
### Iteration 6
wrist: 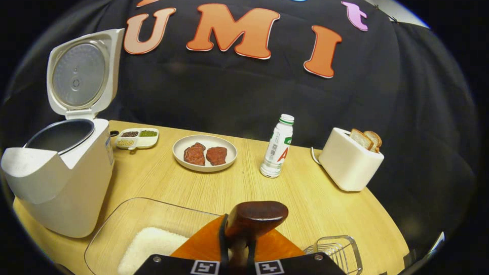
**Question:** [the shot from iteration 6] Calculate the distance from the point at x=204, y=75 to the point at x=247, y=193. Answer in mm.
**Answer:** 568 mm


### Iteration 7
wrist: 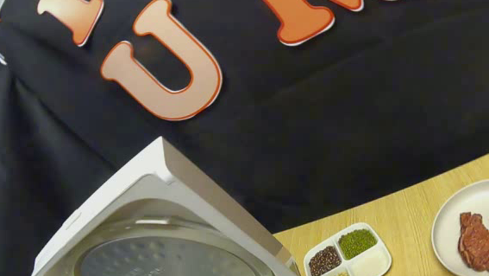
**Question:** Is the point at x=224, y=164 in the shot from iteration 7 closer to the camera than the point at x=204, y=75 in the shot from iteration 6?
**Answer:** No

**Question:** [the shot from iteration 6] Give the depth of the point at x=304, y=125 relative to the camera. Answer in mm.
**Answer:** 748 mm

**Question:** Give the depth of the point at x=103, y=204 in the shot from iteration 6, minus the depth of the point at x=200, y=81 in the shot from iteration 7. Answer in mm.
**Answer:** -416 mm

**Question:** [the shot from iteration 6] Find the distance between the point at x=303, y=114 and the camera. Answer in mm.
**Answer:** 725 mm

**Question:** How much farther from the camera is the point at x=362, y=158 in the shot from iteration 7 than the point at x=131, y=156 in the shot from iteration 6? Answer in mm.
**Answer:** 178 mm

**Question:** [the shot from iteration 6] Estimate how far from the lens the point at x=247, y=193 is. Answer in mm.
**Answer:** 378 mm

